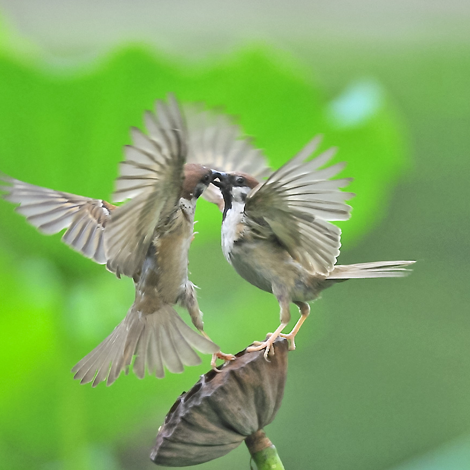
Q1. Can you estimate how long the brown seed pod is? [m]
A1. 0.093

Q2. I'd like to know the distance between the brown and grey bird at [137, 246] and the brown seed pod at [223, 409]. [m]
A2. 0.116

